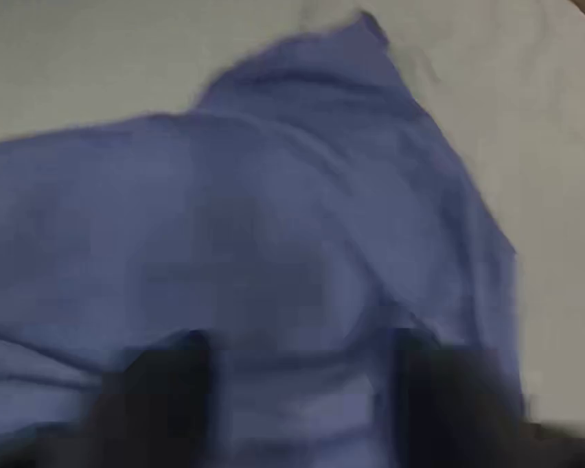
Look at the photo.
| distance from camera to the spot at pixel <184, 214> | 28.7 cm |
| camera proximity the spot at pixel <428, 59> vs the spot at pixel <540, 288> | The spot at pixel <540, 288> |
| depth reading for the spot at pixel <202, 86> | 36.8 cm |
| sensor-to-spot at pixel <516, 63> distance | 32.8 cm |
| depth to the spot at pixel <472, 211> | 25.7 cm |
